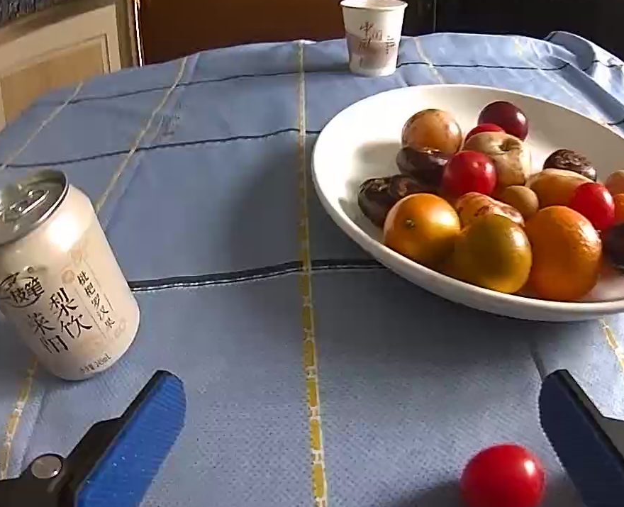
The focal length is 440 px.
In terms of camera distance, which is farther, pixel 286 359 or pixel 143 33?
pixel 143 33

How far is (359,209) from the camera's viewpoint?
0.250 m

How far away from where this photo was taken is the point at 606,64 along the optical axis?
1.568ft

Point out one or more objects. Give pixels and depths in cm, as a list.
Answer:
- tomato (503, 481): 12.6 cm

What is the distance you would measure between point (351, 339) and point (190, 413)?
8.4 cm

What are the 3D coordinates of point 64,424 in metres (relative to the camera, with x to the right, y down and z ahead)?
(-0.123, 0.082, 0.178)

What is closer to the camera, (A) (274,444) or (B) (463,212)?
(A) (274,444)

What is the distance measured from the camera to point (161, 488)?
156 millimetres

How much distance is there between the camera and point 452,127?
282mm

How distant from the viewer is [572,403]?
8.6 centimetres

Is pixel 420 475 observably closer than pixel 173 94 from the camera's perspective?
Yes

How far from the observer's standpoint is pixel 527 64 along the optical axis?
0.500 metres

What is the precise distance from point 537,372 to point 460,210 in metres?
0.089

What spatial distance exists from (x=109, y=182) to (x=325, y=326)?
0.757ft

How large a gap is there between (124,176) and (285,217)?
156 millimetres

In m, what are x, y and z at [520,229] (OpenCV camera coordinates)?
(0.093, -0.011, 0.179)

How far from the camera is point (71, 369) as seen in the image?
18.6cm

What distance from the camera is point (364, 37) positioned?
432 millimetres
